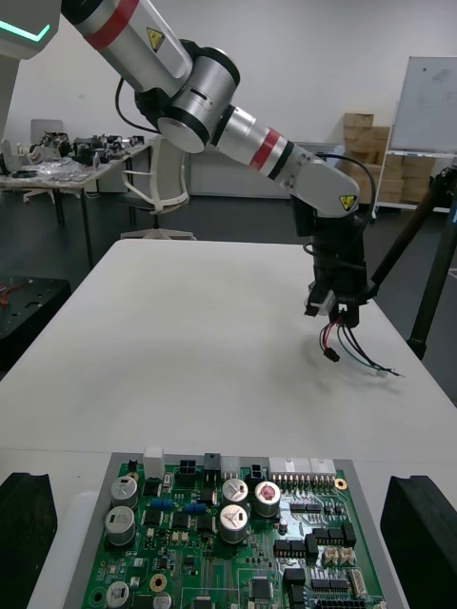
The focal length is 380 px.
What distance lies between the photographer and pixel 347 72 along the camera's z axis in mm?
4271

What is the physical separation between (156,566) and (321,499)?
0.120 m

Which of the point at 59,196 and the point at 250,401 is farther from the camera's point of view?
the point at 59,196

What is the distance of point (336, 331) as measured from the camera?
2.524 ft

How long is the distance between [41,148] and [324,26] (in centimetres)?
332.5

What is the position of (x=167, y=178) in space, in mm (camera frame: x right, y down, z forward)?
(-462, -1047, 3074)

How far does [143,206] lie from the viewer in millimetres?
3082

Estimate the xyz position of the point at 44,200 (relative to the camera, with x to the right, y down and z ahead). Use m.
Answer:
(-2.373, -1.398, 4.932)

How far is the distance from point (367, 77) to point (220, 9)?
1.818m

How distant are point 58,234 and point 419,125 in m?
3.950

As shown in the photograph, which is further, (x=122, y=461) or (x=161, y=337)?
(x=161, y=337)

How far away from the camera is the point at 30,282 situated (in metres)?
2.204

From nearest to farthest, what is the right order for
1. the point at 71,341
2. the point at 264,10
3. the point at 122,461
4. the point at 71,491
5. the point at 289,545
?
the point at 289,545 < the point at 122,461 < the point at 71,491 < the point at 71,341 < the point at 264,10

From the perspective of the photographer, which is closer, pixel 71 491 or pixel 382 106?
pixel 71 491

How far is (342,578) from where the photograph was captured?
221mm

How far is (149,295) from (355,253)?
1.574ft

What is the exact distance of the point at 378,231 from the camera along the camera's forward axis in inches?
163.87

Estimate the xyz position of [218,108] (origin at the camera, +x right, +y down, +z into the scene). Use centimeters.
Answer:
(-0.7, -27.6, 52.1)

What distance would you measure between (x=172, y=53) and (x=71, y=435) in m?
0.514

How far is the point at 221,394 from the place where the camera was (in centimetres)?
58.2

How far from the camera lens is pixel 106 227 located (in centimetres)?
387.3

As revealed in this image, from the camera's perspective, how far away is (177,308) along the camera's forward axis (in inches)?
32.73

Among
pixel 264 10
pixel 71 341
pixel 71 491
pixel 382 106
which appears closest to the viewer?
pixel 71 491
